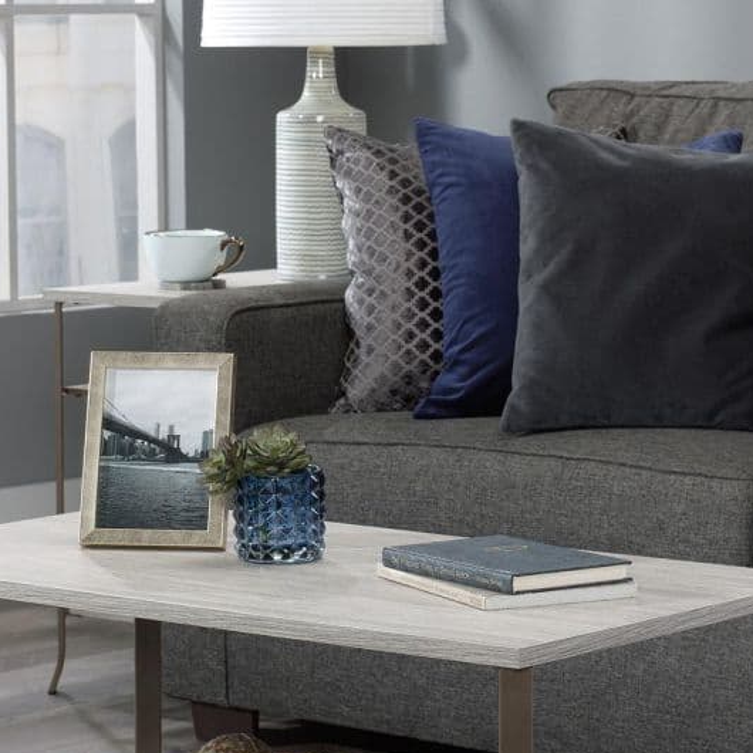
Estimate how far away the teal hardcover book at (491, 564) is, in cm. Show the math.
Endpoints: (382, 564), (630, 564)
Actual span ≈ 22.5 cm
Span in pixels = 630 - 382 = 248 px
Focal length ≈ 3860 px
Depth = focal length · actual span / span in pixels = 3860 · 22.5 / 248 = 350.2 cm
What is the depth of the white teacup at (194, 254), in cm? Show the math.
Endpoints: (144, 250), (244, 250)
Actual span ≈ 16.7 cm
Span in pixels = 244 - 144 = 100 px
Depth = focal length · actual span / span in pixels = 3860 · 16.7 / 100 = 644.6 cm
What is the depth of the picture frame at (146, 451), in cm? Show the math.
Endpoints: (156, 353), (156, 549)
Actual span ≈ 20.1 cm
Span in pixels = 549 - 353 = 196 px
Depth = focal length · actual span / span in pixels = 3860 · 20.1 / 196 = 395.8 cm
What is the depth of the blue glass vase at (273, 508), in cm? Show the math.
Endpoints: (278, 474), (278, 565)
Actual span ≈ 8.9 cm
Span in pixels = 565 - 474 = 91 px
Depth = focal length · actual span / span in pixels = 3860 · 8.9 / 91 = 377.5 cm
